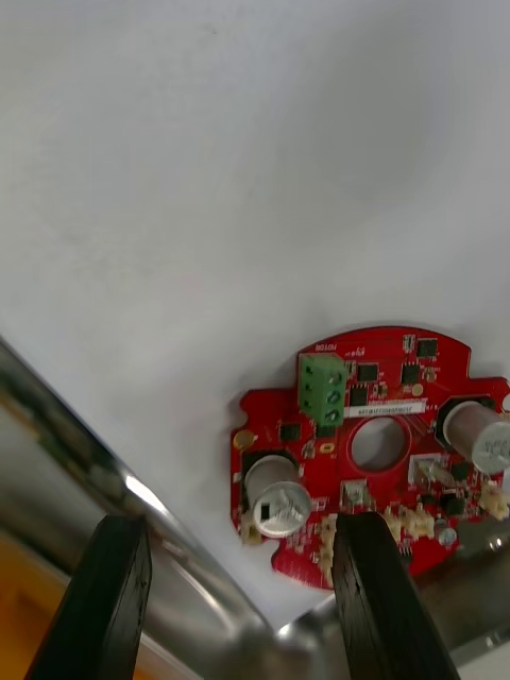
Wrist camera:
> Tell me the distance from the viewpoint to the point at 205,509.
5.4in.
> Which is closer to where the photo was taken from, the point at 159,16 or the point at 312,216?
The point at 159,16.
> The point at 291,436 — depth?
4.8in.
> what depth is the point at 188,392 at
4.7in.
> Say the depth of the point at 19,640.
5.1in.
> Roughly how far is the point at 291,436 from the point at 159,16 in the actual scene?
4.3in.
> If you stretched a string from the point at 188,392 straight to the point at 215,368, how long would it be?
0.4in.
> The point at 215,368 — depth?
4.6in.
